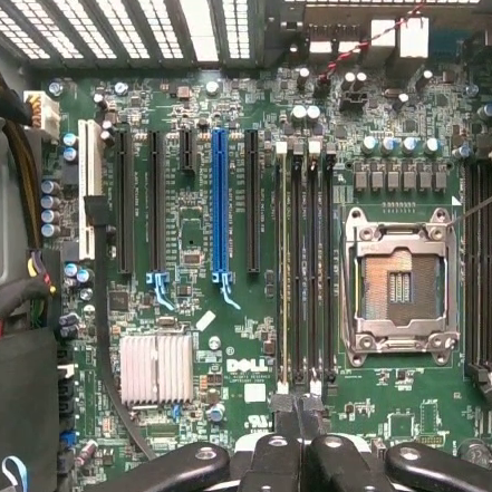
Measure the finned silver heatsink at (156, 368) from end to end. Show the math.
Physical span ≈ 4.4 cm
Opposite edges: (121, 370), (192, 367)
Span in pixels = sqrt((192 - 121)^2 + (370 - 367)^2) = 71 px
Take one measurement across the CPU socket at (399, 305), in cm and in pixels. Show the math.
Physical span ≈ 8.3 cm
Opposite edges: (398, 223), (400, 352)
Span in pixels = sqrt((400 - 398)^2 + (352 - 223)^2) = 129 px
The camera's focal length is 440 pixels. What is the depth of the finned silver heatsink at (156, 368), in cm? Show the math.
Distance from the camera = focal length * physical span / span in pixels = 440 * 4.4 / 71 = 27.3 cm
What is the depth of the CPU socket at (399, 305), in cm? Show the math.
Distance from the camera = focal length * physical span / span in pixels = 440 * 8.3 / 129 = 28.3 cm
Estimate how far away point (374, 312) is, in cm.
28.4
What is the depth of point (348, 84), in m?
0.276
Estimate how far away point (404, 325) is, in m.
0.284
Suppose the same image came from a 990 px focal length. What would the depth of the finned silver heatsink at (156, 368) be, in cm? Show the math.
Distance from the camera = focal length * physical span / span in pixels = 990 * 4.4 / 71 = 61.4 cm
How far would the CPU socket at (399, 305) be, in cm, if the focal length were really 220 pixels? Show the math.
Distance from the camera = focal length * physical span / span in pixels = 220 * 8.3 / 129 = 14.2 cm
